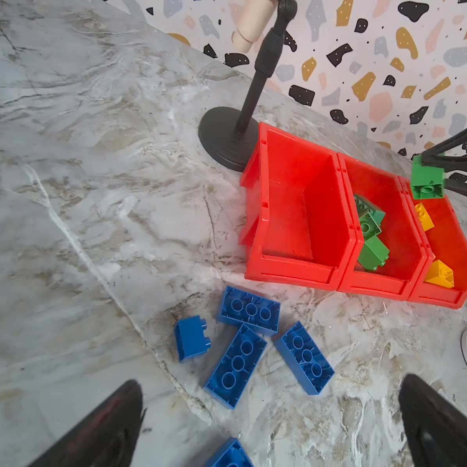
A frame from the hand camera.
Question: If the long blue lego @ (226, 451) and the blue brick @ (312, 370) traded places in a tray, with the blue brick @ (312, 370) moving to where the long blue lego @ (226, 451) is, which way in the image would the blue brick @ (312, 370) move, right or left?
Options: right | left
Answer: left

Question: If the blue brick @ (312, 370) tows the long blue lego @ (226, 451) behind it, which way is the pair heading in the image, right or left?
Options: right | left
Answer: right

